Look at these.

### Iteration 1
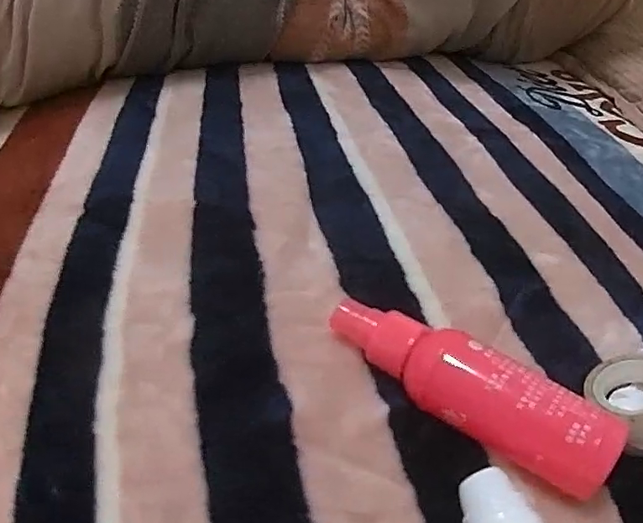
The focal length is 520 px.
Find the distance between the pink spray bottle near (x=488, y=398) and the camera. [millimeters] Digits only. 159
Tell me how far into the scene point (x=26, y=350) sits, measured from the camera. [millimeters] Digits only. 198
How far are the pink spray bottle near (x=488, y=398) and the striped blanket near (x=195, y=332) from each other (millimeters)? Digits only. 119

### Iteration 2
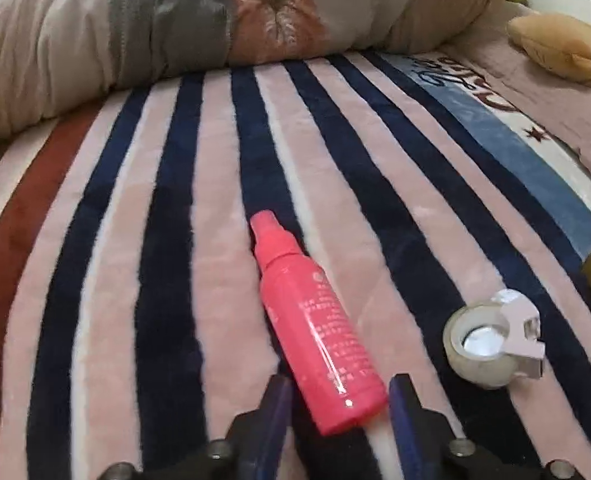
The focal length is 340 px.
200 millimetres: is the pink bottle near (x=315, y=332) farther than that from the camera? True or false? False
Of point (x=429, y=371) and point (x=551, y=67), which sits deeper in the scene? point (x=551, y=67)
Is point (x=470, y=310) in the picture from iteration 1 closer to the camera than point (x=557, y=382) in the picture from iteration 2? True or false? False
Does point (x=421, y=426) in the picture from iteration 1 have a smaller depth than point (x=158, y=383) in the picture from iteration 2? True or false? False
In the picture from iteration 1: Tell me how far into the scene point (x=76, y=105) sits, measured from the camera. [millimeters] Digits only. 424
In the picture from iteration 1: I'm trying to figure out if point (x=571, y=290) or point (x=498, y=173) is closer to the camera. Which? point (x=571, y=290)
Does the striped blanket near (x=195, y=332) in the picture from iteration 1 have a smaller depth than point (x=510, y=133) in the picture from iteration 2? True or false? True
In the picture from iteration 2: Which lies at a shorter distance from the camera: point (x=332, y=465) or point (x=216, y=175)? point (x=332, y=465)
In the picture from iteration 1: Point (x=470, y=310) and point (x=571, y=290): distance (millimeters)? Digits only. 64
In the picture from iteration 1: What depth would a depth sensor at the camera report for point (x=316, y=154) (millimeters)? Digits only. 343
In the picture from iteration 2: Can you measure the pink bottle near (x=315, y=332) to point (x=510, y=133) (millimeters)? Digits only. 339
